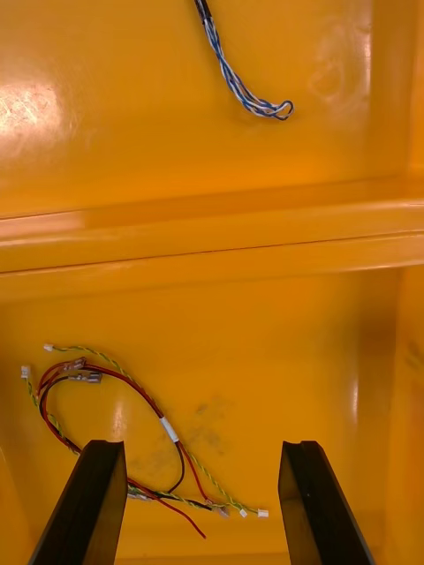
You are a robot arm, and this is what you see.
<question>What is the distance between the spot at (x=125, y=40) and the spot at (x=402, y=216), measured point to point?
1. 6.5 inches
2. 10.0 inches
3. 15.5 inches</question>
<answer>1</answer>
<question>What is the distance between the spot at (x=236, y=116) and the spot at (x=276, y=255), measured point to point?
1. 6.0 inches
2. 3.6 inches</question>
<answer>2</answer>
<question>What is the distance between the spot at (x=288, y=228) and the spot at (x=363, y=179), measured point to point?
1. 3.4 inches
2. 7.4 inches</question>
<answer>1</answer>
